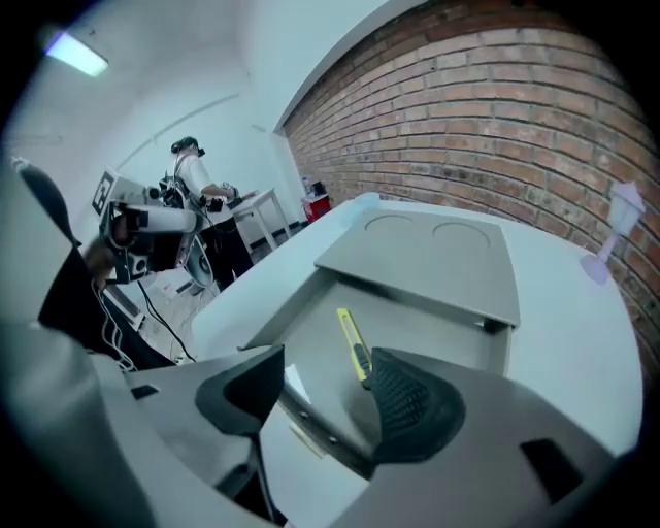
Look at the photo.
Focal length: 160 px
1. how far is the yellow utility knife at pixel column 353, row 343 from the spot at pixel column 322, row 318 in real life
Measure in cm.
5.4
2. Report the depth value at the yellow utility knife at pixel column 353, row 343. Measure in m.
0.155
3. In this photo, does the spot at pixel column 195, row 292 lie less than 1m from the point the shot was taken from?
No.
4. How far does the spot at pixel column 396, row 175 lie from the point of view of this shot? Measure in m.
0.692
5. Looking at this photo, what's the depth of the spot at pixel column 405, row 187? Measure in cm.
68.1
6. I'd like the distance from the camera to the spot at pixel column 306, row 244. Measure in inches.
14.1
